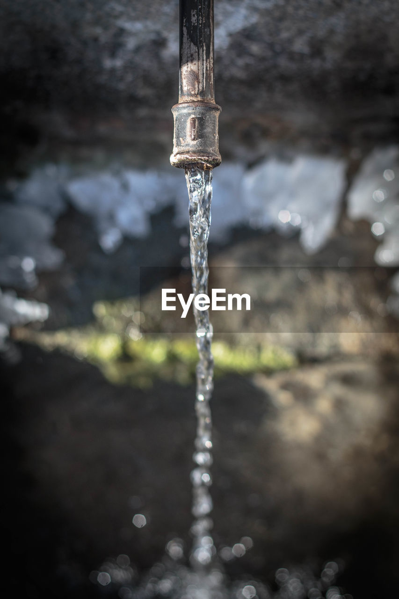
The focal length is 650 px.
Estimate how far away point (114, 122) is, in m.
0.562
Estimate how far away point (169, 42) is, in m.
0.448
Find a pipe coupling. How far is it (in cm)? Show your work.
Pixel: (196, 134)
Edge pixels: (194, 164), (197, 100)
Size in the image = √((197 - 194)² + (164 - 100)²) = 64 px
Physical size ≈ 3.8 cm
Distance = focal length · physical size / size in the image = 650 · 3.8 / 64 = 38.6 cm
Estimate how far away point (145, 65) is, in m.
0.475
